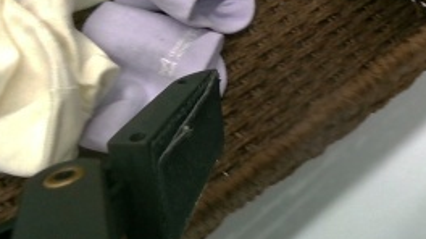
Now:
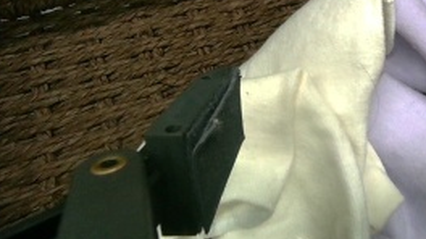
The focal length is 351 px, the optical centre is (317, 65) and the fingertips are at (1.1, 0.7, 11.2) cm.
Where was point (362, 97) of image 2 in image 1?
[57, 3]
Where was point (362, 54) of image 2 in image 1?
out of view
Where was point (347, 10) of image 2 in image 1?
out of view
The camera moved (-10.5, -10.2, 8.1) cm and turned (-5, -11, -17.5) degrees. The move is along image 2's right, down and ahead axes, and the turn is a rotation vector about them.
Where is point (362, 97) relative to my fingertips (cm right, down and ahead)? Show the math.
Match in image 1: (57, 3)
Lens distortion: small
With the camera's turn undone = (57, 3) rotated by (5, 11, 17.5) degrees = (175, -81)
Disparity in x = 175 - 362 = -187 px
Pixels from centre = 175 - 317 = -142 px
Depth = (focal length * move right - pixels from centre * move ahead) / disparity = (351 * (-10.5) - (-142) * 8.1) / (-187) = (-3685.5 - (-1150.2)) / (-187) = -2535.3 / (-187) = 13.6 cm
Right of the camera = (x - centre x) * depth / focal length = (362 - 317) * 13.6 / 351 = 1.7 cm
Down from the camera = (y - centre y) * depth / focal length = (97 - 65) * 13.6 / 351 = 1.2 cm
Offset = (right, down, depth) - fingertips = (1.7, 1.2, 13.6) - (1.1, 0.7, 11.2) = (0.6, 0.5, 2.4) cm
Between the fingers? no
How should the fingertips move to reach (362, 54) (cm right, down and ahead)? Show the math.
Match in image 1: out of view, so can't triangulate
Estimated depth: about 13.4 cm
Right of the camera = (x - centre x) * depth / focal length = (362 - 317) * 13.4 / 351 = 1.7 cm
Down from the camera = (y - centre y) * depth / focal length = (54 - 65) * 13.4 / 351 = -0.4 cm
Offset = (right, down, depth) - fingertips = (1.7, -0.4, 13.4) - (1.1, 0.7, 11.2) = (0.6, -1.1, 2.2) cm
Between the fingers? no
